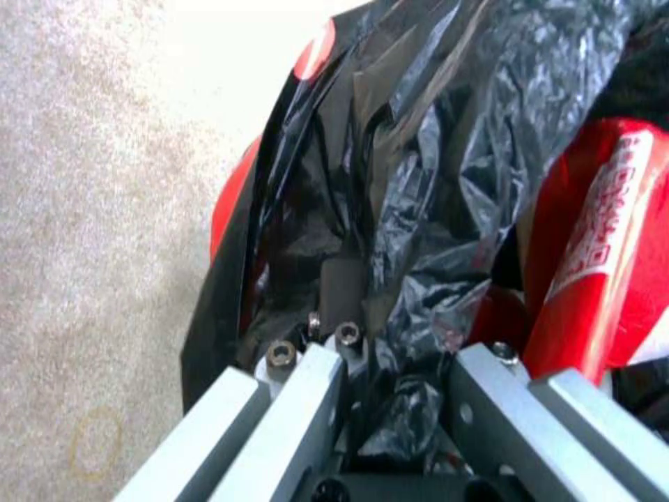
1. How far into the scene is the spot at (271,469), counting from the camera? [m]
approx. 0.062 m
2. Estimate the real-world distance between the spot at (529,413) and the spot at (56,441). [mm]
approx. 378 mm
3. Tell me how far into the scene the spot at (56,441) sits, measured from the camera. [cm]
approx. 29.7 cm
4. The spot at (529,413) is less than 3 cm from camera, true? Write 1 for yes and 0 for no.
0
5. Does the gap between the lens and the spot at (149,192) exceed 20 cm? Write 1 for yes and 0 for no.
1
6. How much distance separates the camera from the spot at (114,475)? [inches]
approx. 12.5 in
